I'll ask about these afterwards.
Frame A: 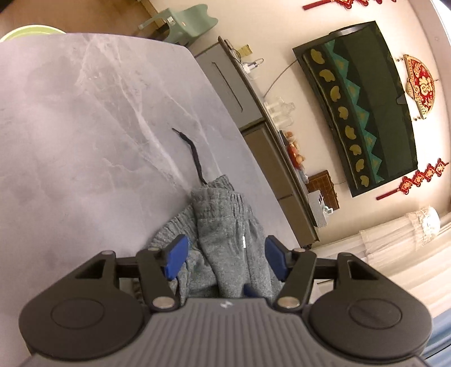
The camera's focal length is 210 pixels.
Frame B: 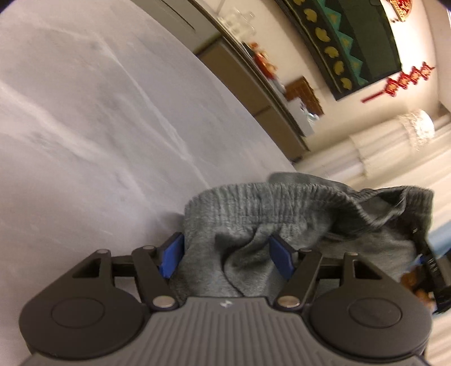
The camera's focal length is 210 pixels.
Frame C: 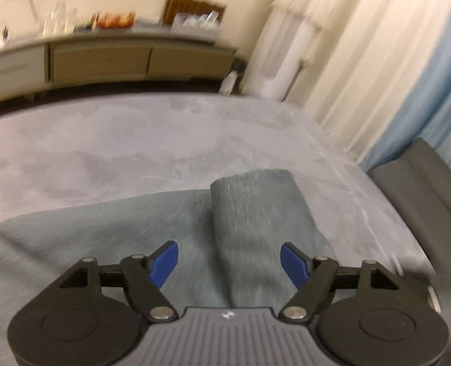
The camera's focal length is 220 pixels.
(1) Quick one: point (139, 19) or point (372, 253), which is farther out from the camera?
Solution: point (139, 19)
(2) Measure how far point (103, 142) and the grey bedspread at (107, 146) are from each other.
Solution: roughly 1.4 cm
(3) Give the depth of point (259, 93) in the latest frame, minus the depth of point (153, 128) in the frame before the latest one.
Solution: 139.6 cm
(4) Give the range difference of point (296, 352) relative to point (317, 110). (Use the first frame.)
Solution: roughly -140.5 cm
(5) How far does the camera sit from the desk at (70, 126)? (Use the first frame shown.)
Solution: roughly 13.2 cm
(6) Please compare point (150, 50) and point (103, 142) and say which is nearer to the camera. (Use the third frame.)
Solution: point (103, 142)
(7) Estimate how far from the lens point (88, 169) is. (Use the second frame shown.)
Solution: roughly 11.8 cm
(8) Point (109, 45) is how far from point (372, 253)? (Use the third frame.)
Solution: roughly 130.1 cm
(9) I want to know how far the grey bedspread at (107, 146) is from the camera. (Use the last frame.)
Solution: roughly 29.2 cm
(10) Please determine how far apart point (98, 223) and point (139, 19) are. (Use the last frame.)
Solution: roughly 146.3 cm
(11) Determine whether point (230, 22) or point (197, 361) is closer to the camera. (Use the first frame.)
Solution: point (197, 361)
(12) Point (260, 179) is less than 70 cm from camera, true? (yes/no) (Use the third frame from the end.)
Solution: yes
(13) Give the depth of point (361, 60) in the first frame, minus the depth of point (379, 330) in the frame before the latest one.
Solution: 103.6 cm
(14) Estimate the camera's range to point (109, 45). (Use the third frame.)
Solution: roughly 87.4 cm
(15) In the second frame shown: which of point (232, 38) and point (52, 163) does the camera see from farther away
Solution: point (232, 38)
